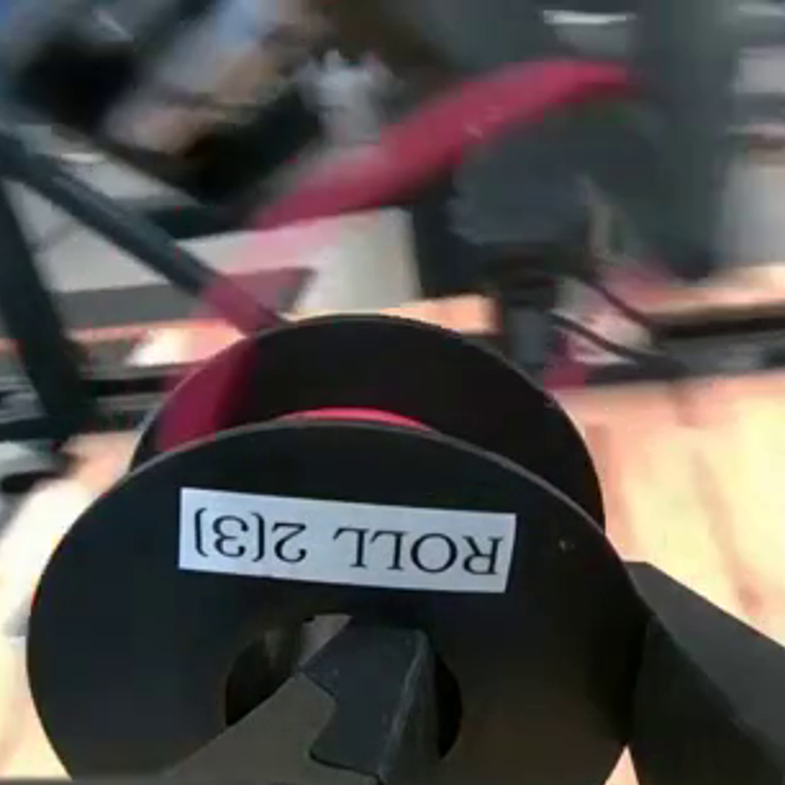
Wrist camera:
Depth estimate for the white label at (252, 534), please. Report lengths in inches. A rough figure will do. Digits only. 3
